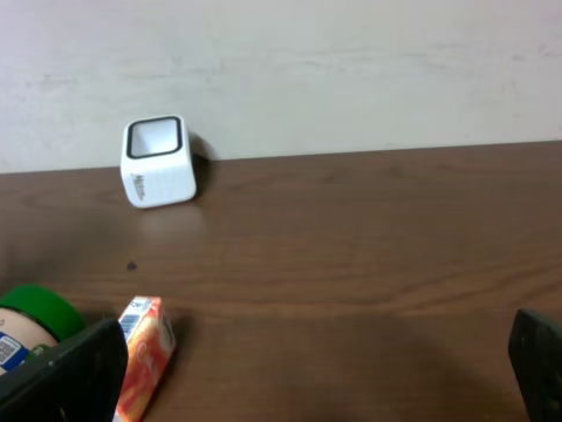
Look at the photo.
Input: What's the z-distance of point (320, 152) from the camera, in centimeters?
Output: Relative to the camera, point (320, 152) sits at a depth of 59.3 cm.
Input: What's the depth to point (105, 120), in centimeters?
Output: Point (105, 120) lies at roughly 60.0 cm from the camera.
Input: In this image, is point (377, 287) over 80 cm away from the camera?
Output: No.
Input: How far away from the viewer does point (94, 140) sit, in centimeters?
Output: In this image, the depth of point (94, 140) is roughly 62.1 cm.
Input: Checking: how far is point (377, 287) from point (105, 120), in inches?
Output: Point (377, 287) and point (105, 120) are 19.2 in apart.
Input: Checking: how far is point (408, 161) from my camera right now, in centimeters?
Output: The distance between the lens and point (408, 161) is 53.7 cm.
